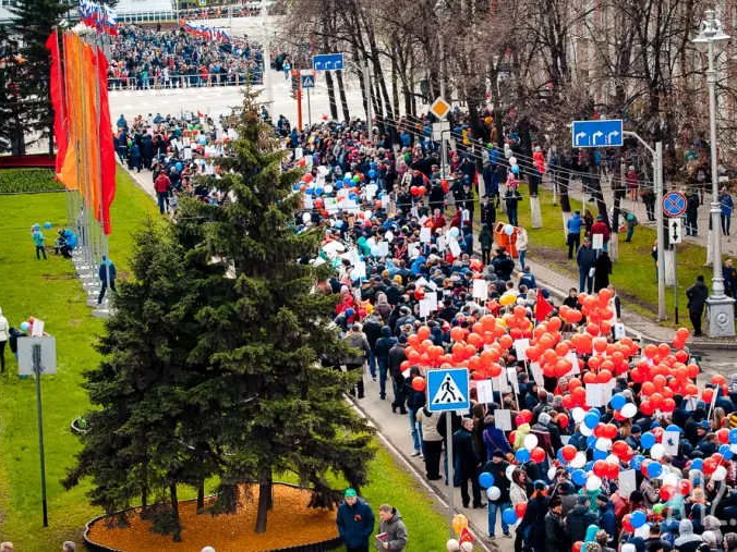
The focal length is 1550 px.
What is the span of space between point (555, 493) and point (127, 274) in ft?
72.0

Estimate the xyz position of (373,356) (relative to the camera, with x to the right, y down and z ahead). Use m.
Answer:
(0.09, 1.54, 29.62)

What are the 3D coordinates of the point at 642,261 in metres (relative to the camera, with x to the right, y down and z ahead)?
(7.06, -0.37, 39.94)

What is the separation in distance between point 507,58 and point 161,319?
2919 centimetres

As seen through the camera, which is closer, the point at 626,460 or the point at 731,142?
the point at 626,460

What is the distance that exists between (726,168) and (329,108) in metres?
40.1

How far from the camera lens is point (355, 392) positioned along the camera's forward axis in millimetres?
29392

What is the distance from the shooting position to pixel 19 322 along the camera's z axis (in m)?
34.8

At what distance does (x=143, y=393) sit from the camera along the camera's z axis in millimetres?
21232

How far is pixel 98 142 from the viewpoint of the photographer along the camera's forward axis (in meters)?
33.5

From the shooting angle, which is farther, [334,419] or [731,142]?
[731,142]

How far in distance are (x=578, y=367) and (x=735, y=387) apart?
8.16 feet

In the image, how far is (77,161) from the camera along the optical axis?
3766 cm

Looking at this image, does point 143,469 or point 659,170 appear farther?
point 659,170

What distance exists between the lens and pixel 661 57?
40.7 metres

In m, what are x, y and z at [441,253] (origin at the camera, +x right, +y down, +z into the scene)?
(1.71, -0.54, 36.49)

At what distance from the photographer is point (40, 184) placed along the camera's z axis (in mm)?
55456

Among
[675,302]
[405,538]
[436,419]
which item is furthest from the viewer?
[675,302]

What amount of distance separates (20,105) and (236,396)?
43439 millimetres

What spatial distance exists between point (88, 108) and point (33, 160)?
29.7m

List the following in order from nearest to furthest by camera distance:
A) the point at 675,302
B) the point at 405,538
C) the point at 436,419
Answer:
the point at 405,538 → the point at 436,419 → the point at 675,302

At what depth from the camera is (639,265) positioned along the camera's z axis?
39.7 m

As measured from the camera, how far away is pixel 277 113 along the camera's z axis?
76.1 meters
